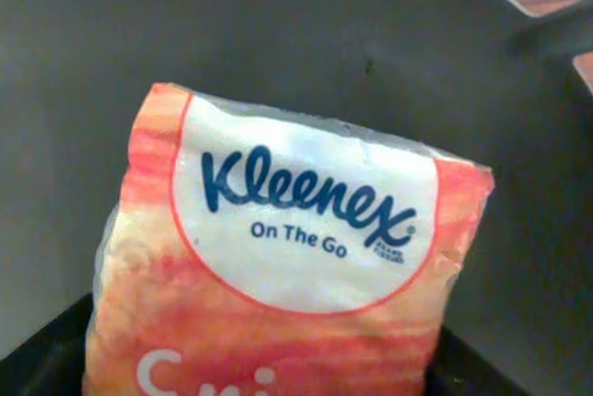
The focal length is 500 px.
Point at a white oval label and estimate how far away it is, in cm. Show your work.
Location: (303, 201)
Edge pixels: (173, 187), (428, 251)
Size in the image = √((428 - 173)² + (251 - 187)²) = 263 px
True size ≈ 3.3 cm
Distance from the camera = focal length · true size / size in the image = 500 · 3.3 / 263 = 6.3 cm
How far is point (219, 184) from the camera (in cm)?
6.2
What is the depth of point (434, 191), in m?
0.062
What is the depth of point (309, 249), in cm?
6.2
